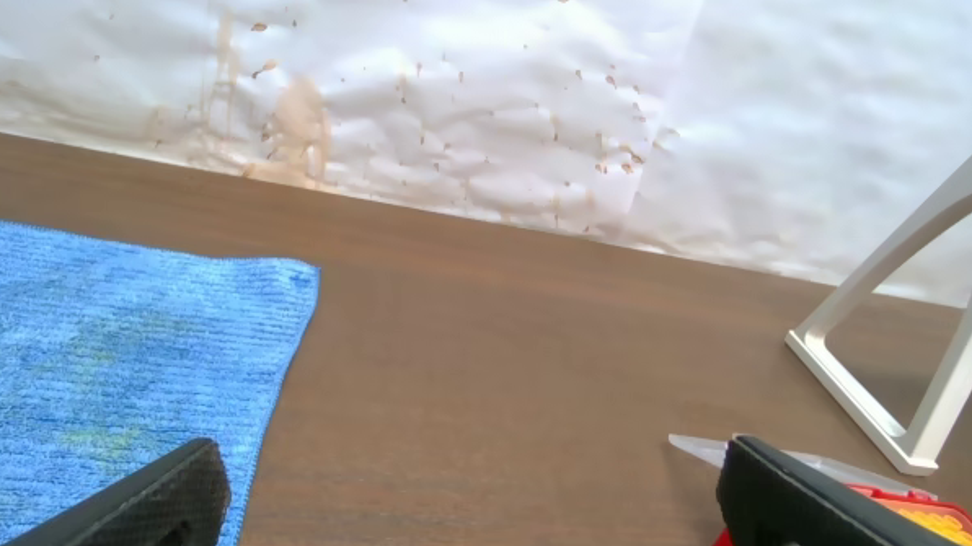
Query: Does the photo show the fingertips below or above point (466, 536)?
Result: above
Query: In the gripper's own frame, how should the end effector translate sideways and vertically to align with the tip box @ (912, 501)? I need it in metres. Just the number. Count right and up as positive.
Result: 0.231, -0.156
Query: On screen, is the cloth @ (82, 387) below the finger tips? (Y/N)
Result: N
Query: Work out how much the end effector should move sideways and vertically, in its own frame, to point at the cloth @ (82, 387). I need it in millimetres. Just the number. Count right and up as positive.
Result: -223, -114
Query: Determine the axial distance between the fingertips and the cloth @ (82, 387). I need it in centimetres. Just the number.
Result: 15.1
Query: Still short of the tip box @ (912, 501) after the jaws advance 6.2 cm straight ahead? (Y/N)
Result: Y
